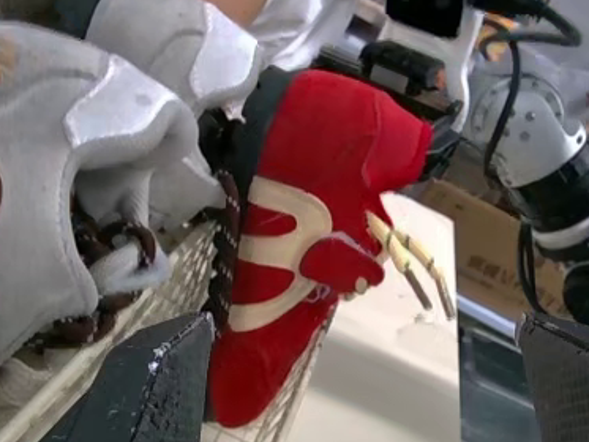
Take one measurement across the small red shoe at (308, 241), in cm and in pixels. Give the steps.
True size ~ 14.3 cm
Edge pixels: (266, 408), (349, 79)
Apparent size = sqrt((349 - 266)**2 + (408 - 79)**2) = 339 px
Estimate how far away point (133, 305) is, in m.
0.186
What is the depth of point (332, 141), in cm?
22.2
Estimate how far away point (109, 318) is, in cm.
17.5
